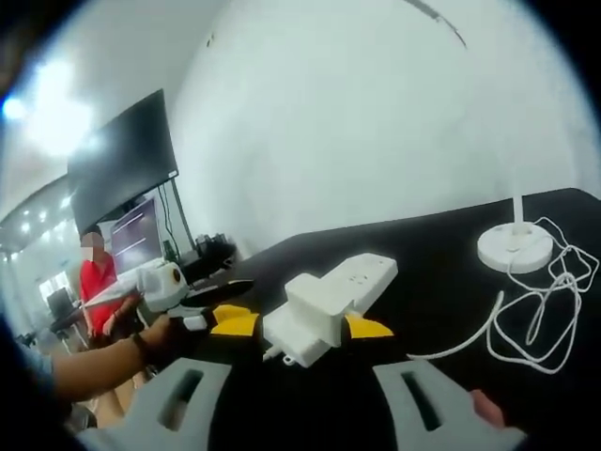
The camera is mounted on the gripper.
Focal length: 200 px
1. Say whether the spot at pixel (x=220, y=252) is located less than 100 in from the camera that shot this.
yes
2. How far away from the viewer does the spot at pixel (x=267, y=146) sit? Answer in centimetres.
89.0 cm
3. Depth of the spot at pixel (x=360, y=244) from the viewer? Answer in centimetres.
48.9 cm
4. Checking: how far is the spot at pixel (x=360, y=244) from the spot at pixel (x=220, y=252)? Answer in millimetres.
1170 mm
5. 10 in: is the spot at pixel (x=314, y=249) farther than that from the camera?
yes
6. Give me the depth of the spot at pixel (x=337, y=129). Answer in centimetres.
63.3 cm
